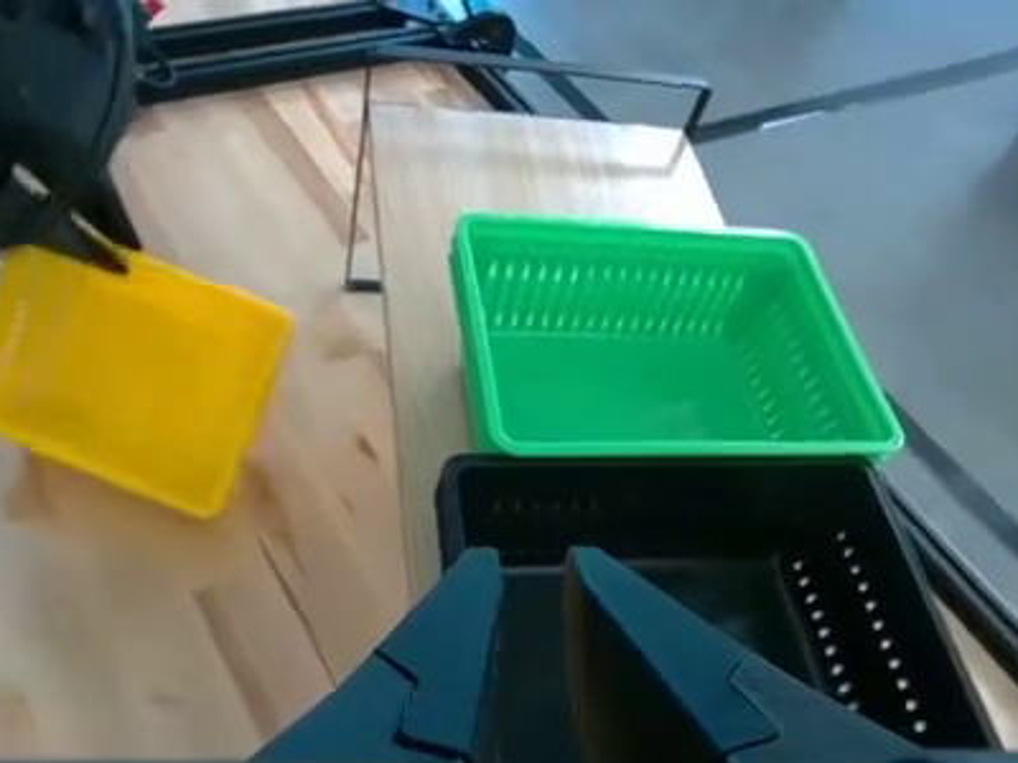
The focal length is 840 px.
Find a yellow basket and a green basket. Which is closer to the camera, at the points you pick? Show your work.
Yellow basket: at (118, 367), depth ≈ 44.0 cm
Green basket: at (657, 339), depth ≈ 38.5 cm
Compare the depths: 38.5 < 44.0
Closer to the camera: green basket
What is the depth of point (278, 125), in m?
0.68
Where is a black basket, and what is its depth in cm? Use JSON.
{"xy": [764, 537], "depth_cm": 31.7}
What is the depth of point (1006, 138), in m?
2.80
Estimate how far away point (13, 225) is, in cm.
35.3
